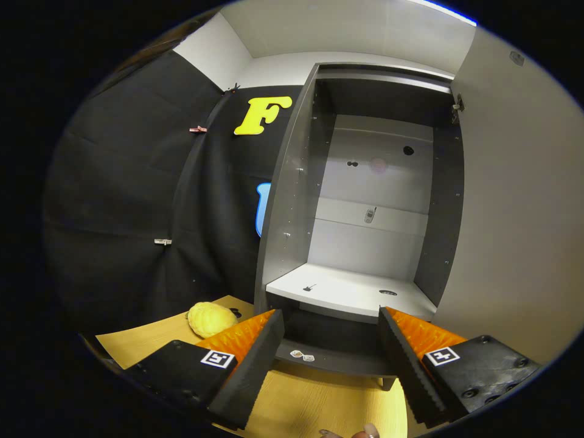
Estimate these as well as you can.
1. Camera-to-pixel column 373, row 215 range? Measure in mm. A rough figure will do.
554 mm
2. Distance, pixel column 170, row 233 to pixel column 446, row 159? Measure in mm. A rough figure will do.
1196 mm
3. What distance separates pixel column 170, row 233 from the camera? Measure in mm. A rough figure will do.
893 mm
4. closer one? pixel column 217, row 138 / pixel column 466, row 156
Pixel column 466, row 156
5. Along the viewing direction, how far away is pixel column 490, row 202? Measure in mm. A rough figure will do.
160 mm
